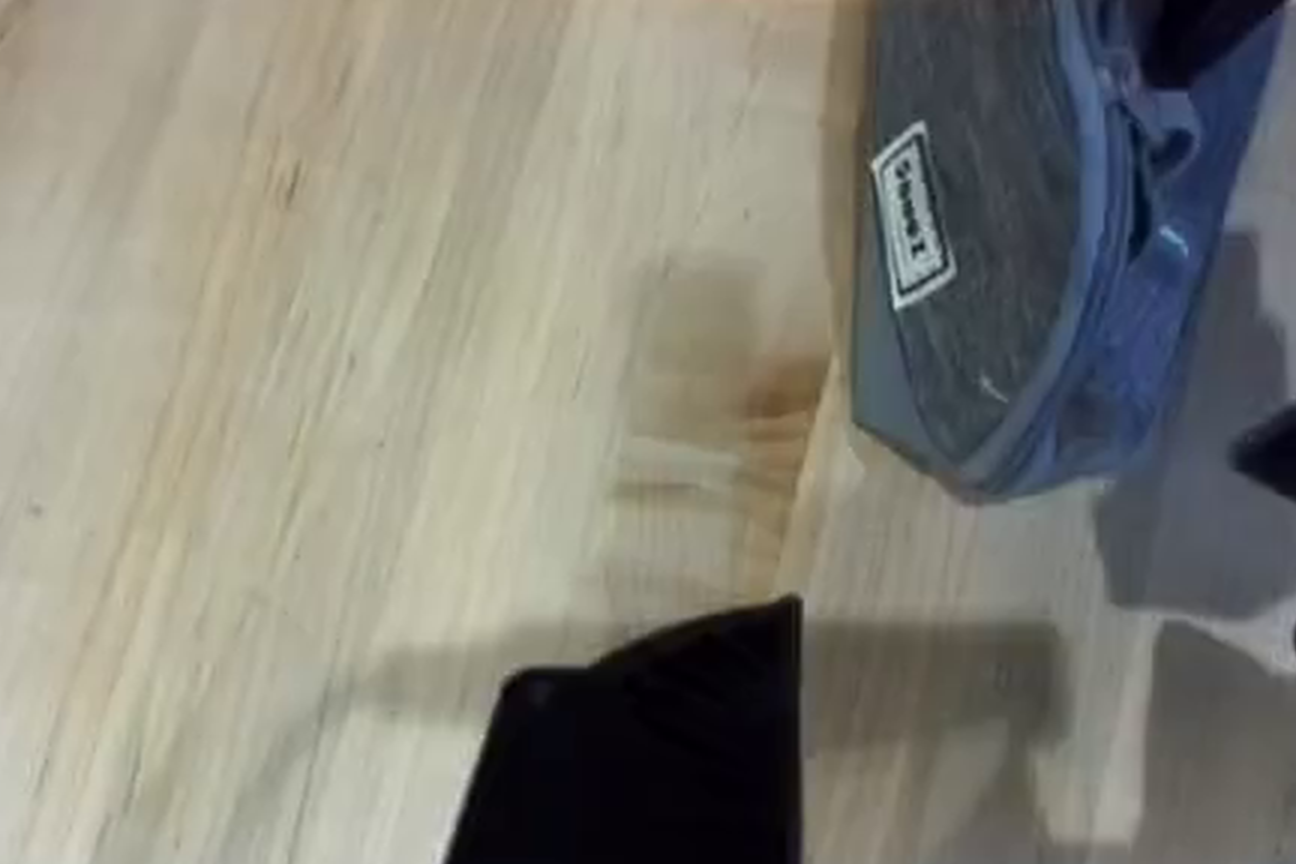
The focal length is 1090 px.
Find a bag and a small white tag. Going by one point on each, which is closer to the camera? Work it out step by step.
Bag: pixel (1051, 169), depth ≈ 21.0 cm
Small white tag: pixel (919, 259), depth ≈ 24.6 cm
Comparison: 21.0 < 24.6
Closer: bag
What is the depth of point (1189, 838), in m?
0.27
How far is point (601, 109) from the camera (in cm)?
29.0
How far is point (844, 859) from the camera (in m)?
0.26
